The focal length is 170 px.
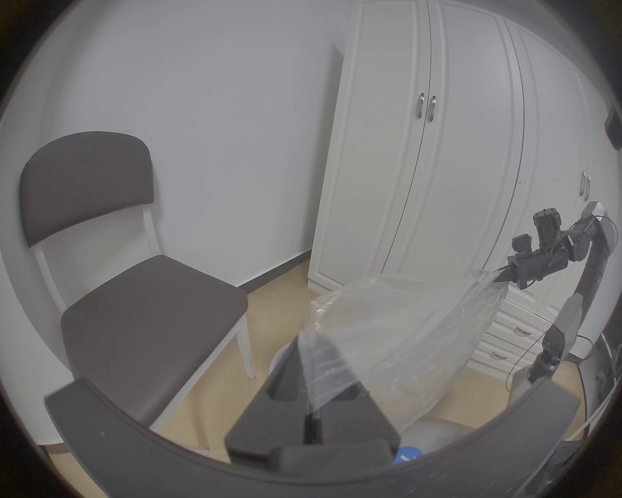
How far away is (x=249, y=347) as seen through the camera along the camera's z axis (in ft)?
1.433

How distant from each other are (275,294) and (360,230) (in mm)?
614

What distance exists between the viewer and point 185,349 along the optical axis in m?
0.207

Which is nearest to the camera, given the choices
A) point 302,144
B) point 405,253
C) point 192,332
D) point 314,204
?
point 192,332

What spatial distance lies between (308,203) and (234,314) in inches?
36.57

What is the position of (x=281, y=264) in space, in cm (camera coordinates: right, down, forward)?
(-19.8, 9.7, 111.5)

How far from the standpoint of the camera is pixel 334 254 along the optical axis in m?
0.878

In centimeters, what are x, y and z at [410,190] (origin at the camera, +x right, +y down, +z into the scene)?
(39.2, -23.3, 57.7)

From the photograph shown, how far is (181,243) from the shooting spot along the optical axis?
52.8 cm

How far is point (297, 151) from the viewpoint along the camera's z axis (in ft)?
2.725

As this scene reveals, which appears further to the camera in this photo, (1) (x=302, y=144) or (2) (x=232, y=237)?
(1) (x=302, y=144)

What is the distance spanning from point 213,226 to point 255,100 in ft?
1.793

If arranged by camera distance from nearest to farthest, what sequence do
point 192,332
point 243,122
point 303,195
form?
1. point 192,332
2. point 243,122
3. point 303,195

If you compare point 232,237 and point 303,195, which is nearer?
point 232,237

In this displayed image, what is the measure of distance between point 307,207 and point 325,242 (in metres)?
0.346

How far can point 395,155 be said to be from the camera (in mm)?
567

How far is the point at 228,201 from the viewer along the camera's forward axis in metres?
0.634

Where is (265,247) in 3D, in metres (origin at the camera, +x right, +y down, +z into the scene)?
(-0.256, -0.013, 0.930)

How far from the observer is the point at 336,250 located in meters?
0.864

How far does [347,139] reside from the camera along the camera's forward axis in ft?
2.145

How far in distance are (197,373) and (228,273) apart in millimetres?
590

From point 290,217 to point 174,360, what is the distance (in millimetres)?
904
